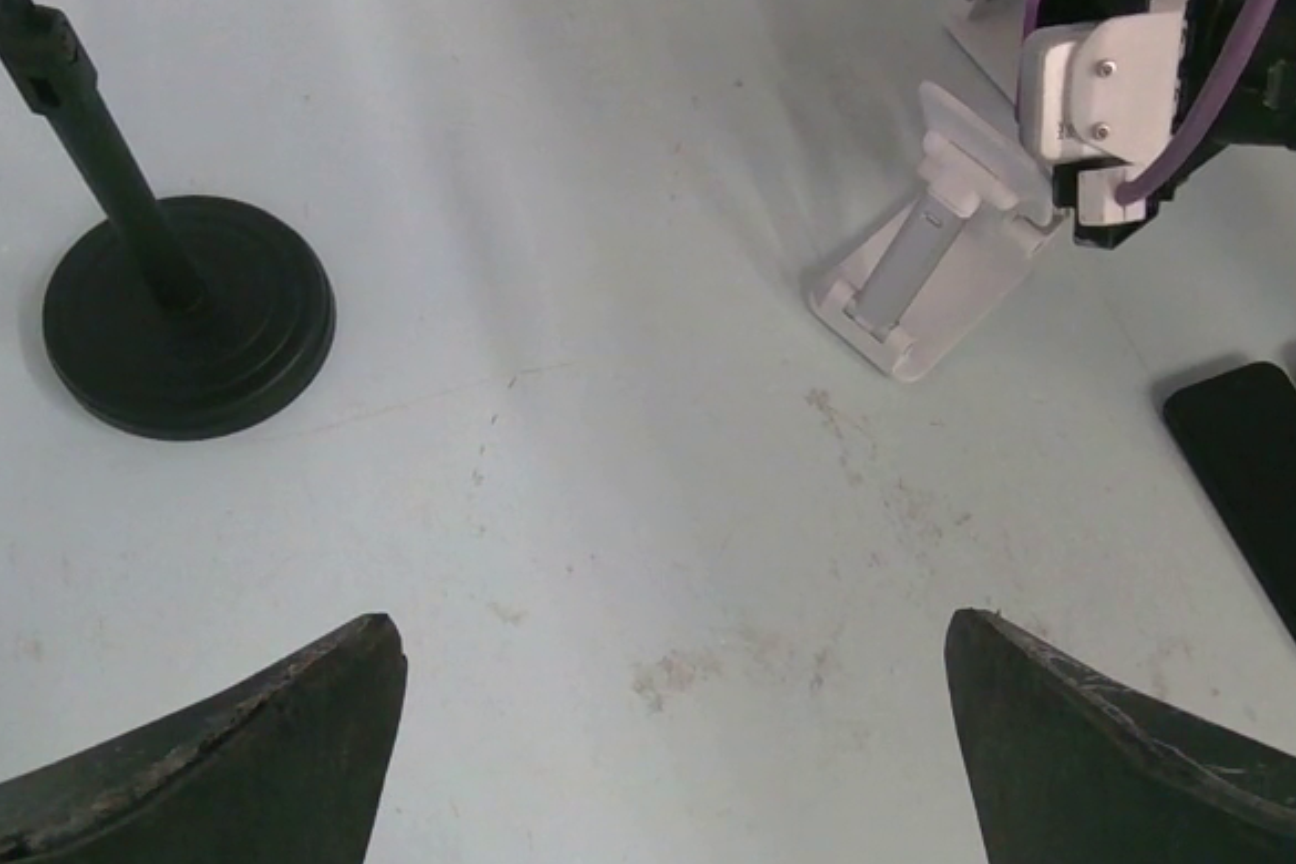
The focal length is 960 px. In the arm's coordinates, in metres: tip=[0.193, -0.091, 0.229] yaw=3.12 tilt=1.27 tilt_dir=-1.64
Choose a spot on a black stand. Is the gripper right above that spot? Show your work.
Black stand: at (187, 320)
Going straight down, the gripper lands at: (590, 788)
Offset right in the picture ≈ -0.170 m
Offset up in the picture ≈ 0.180 m
Picture right, in the arm's axes = (cos(yaw), sin(yaw)) = (cos(3.12), sin(3.12)) = (-1.000, 0.022)
Picture up, in the arm's axes = (-sin(yaw), cos(yaw)) = (-0.022, -1.000)
Move = offset right · picture right + offset up · picture up = -0.170 · (-1.000, 0.022) + 0.180 · (-0.022, -1.000) = (0.166, -0.184) m
Target = tip + move = (0.193, -0.091) + (0.166, -0.184) = (0.359, -0.275) m
Distance to move = √(0.166² + (-0.184)²) = 0.248 m
Lined up (within 0.02 m)? 0.248 ≥ 0.02, so no
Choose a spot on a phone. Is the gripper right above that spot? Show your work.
Phone: at (1283, 490)
Going straight down, the gripper lands at: (590, 788)
Offset right in the picture ≈ 0.320 m
Offset up in the picture ≈ 0.136 m
Picture right, in the arm's axes = (cos(yaw), sin(yaw)) = (cos(3.12), sin(3.12)) = (-1.000, 0.022)
Picture up, in the arm's axes = (-sin(yaw), cos(yaw)) = (-0.022, -1.000)
Move = offset right · picture right + offset up · picture up = 0.320 · (-1.000, 0.022) + 0.136 · (-0.022, -1.000) = (-0.323, -0.129) m
Target = tip + move = (0.193, -0.091) + (-0.323, -0.129) = (-0.130, -0.220) m
Distance to move = √((-0.323)² + (-0.129)²) = 0.348 m
Lined up (within 0.02 m)? 0.348 ≥ 0.02, so no
